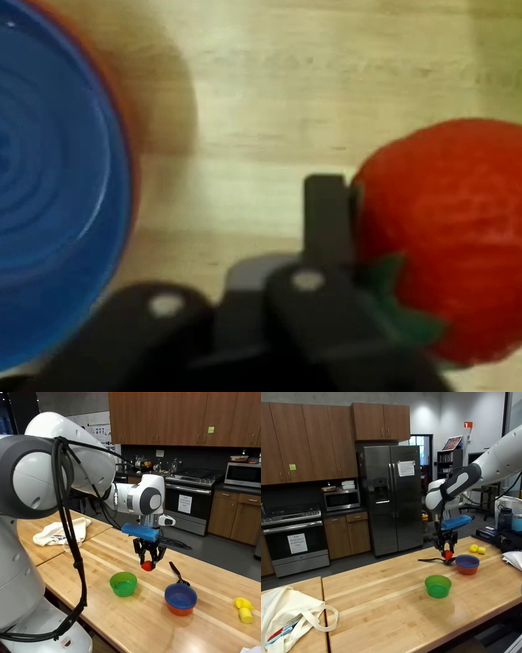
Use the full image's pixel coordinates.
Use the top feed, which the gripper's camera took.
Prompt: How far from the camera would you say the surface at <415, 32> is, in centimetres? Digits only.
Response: 29.6

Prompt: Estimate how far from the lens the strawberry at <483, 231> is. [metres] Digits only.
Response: 0.149

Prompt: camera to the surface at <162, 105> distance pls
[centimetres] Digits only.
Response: 31.1

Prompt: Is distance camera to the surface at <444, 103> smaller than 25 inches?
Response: Yes

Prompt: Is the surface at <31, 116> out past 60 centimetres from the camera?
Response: No

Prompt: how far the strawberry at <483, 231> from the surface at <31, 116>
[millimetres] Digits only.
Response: 185

